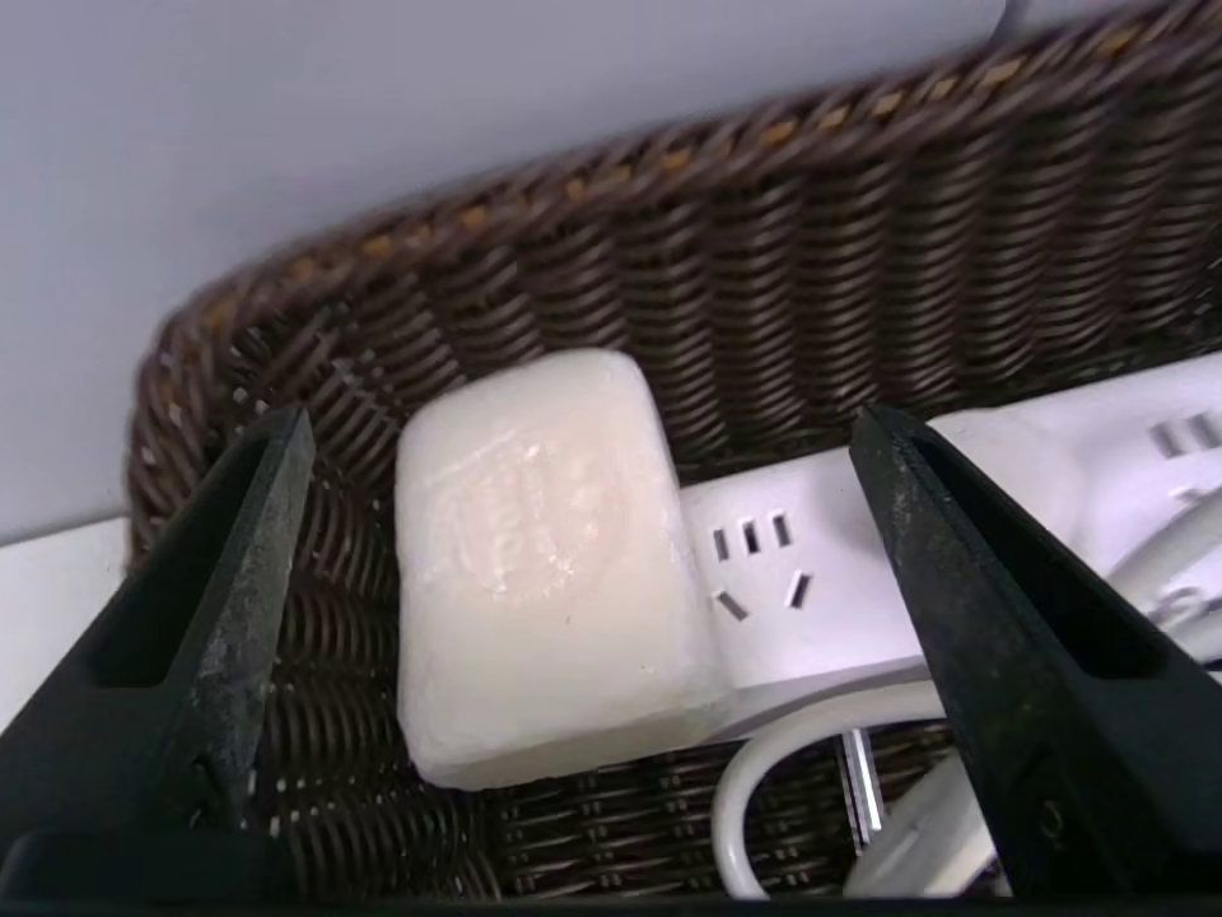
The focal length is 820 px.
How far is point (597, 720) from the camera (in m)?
0.144
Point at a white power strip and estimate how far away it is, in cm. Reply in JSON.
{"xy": [1164, 431], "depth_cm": 15.0}
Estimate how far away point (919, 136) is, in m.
0.154
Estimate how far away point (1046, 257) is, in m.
0.193
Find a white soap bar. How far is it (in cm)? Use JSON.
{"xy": [559, 653], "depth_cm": 14.6}
